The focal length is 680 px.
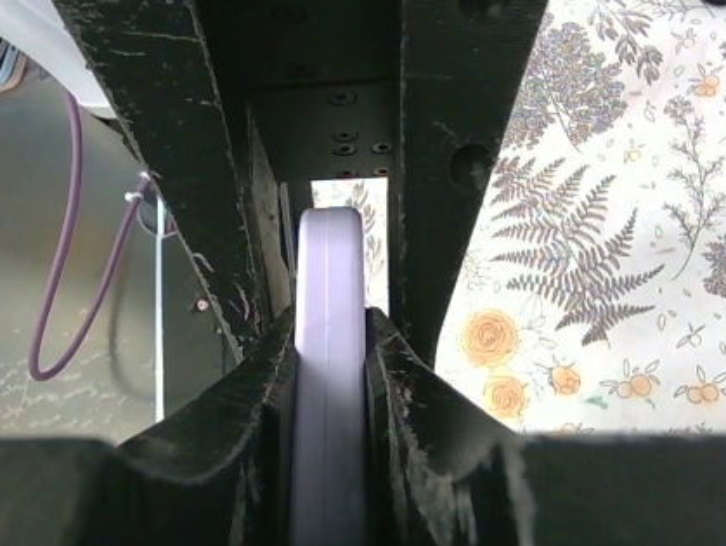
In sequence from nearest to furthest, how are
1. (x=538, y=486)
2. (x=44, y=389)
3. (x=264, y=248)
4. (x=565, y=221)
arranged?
(x=538, y=486) → (x=264, y=248) → (x=565, y=221) → (x=44, y=389)

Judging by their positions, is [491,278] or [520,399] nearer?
[520,399]

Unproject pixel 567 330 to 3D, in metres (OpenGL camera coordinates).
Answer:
(0.131, -0.036, -0.445)

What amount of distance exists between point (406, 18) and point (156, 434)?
6.7cm

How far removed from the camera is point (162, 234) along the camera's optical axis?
62.0cm

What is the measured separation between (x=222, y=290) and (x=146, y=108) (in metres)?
0.042

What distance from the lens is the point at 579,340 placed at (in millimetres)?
440

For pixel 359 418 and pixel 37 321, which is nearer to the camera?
pixel 359 418

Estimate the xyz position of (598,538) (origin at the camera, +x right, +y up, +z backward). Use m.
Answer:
(0.011, -0.012, -0.032)

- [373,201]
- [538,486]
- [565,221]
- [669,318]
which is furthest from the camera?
[373,201]

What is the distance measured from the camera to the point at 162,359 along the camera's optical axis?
0.568 metres

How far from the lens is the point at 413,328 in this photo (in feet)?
0.478

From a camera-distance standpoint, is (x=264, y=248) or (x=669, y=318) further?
(x=669, y=318)

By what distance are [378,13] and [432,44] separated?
0.062ft

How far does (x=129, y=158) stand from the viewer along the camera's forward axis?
0.679m

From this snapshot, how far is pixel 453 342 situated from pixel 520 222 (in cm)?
9.7

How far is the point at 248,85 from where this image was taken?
136mm

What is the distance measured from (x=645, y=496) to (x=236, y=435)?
0.055m

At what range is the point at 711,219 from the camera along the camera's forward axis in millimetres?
432

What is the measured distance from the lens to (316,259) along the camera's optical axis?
0.126 meters

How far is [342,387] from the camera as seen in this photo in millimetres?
111

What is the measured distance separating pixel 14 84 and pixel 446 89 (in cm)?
86.4

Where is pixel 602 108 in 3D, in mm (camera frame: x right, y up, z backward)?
(172, 119, -487)
